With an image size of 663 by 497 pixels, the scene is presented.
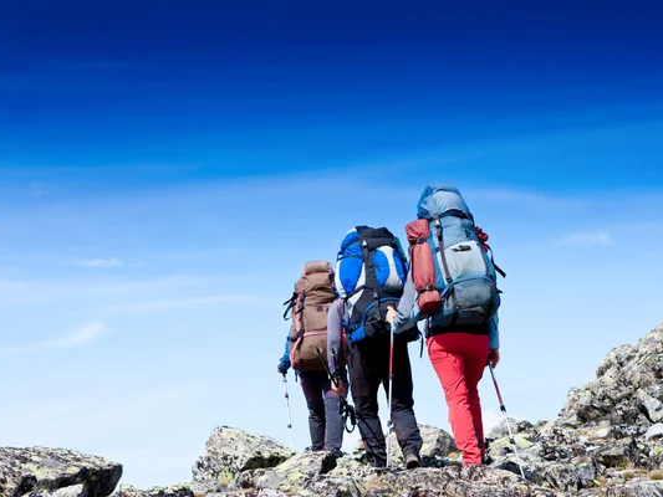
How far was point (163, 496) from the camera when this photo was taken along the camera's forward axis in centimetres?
1122

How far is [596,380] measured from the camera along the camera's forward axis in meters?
32.5

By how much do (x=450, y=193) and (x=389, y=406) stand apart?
11.0ft

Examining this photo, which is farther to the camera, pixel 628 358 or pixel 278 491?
pixel 628 358

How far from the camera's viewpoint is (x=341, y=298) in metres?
13.2

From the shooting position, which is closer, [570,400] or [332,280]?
[332,280]

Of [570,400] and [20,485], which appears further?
[570,400]

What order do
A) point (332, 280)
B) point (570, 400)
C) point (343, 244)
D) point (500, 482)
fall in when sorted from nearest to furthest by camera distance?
point (500, 482) < point (343, 244) < point (332, 280) < point (570, 400)

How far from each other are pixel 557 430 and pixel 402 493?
1077 cm

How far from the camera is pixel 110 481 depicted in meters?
12.6

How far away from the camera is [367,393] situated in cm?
1234

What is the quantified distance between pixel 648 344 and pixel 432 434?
16.7m

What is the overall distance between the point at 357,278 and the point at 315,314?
3839mm

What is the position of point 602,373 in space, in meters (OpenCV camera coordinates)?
(12.04, 5.55, 35.09)

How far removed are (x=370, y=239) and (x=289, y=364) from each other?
6.10m

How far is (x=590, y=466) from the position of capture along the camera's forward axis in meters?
12.7

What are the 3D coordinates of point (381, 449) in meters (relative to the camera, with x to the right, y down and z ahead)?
(0.77, 3.10, 12.23)

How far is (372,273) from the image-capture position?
40.4 ft

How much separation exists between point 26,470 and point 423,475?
5.68 metres

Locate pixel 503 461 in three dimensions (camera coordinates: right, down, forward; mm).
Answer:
(2872, 3569, 13244)

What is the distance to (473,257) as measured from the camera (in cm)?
1119

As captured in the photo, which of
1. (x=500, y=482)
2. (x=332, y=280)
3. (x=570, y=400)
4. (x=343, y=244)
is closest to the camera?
(x=500, y=482)

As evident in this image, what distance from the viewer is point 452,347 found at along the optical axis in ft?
36.7
